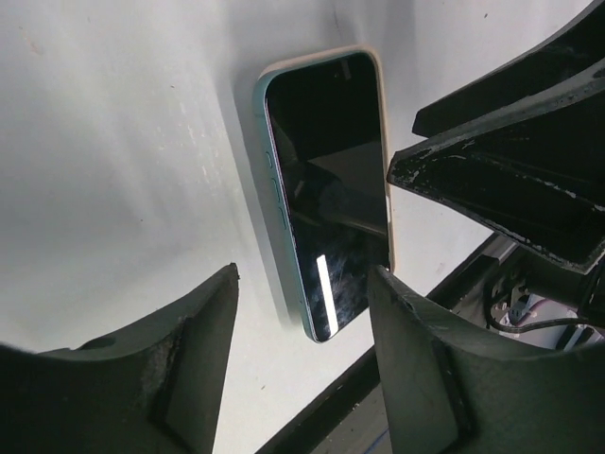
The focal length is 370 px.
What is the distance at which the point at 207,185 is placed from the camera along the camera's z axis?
0.161 metres

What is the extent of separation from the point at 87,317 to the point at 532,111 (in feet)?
0.586

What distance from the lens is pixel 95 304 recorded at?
0.143 m

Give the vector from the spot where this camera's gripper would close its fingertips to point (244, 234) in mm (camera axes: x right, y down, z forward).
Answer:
(-28, -16, 31)

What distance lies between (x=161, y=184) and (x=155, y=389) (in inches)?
3.82

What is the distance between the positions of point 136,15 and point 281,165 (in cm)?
7.7

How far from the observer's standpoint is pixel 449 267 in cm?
33.5

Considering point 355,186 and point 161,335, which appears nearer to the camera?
point 161,335

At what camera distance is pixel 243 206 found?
0.176m

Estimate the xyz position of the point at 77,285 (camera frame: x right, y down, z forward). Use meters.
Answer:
(-0.085, 0.021, 0.137)

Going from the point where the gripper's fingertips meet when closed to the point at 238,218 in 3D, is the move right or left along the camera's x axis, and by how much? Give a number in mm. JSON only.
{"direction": "left", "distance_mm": 30}

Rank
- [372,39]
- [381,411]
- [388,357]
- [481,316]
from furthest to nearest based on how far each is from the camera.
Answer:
[481,316] > [381,411] > [372,39] > [388,357]

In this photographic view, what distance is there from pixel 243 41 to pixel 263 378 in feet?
0.582

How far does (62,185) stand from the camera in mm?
126

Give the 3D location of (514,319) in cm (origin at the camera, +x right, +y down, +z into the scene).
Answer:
(26.7, 11.4, 46.8)

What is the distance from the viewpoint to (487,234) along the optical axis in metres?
0.371

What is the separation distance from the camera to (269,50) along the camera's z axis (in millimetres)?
164

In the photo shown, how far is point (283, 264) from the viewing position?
0.202 metres

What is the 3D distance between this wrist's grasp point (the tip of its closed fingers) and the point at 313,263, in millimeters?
50

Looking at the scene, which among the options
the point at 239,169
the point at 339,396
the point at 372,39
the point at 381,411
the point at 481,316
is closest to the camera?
the point at 239,169

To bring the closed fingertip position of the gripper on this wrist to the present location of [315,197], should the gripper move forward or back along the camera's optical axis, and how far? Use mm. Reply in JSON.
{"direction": "forward", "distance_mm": 38}

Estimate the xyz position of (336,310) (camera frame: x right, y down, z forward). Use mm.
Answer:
(18, 48, 222)

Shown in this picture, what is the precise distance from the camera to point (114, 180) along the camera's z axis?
136 mm

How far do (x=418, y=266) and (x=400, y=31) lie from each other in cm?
17.2

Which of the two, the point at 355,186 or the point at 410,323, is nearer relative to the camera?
the point at 410,323

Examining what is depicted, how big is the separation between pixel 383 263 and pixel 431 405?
0.169 m

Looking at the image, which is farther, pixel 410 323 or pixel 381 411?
pixel 381 411
